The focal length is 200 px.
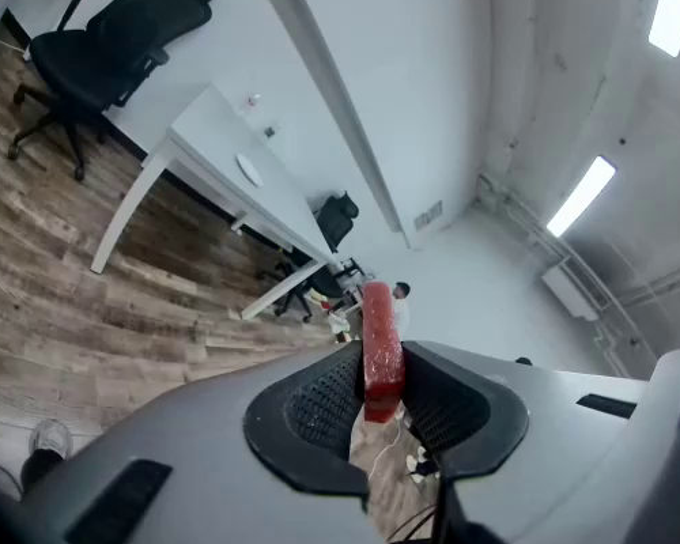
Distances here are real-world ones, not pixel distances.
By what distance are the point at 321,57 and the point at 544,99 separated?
215.4cm

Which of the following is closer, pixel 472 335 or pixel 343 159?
pixel 343 159

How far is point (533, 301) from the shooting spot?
7.879 feet

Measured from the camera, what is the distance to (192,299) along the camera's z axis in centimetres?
108.9

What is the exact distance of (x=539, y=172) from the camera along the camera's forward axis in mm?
1599

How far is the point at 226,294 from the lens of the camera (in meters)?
1.359

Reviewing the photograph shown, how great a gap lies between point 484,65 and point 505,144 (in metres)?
0.912

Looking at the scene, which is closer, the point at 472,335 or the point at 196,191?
the point at 196,191

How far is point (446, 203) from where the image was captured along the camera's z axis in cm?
280.9

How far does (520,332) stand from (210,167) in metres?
3.851

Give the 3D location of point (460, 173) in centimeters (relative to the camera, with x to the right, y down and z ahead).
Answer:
(164.9, -135.8, 232.3)

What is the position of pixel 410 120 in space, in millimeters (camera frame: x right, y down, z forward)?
(586, -1347, 1451)

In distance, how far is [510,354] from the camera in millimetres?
2401

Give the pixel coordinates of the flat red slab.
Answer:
(381,351)

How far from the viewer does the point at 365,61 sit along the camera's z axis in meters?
0.958

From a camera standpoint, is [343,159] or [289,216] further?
[343,159]

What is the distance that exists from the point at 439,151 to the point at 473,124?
1.880ft

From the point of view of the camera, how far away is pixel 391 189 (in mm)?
2105
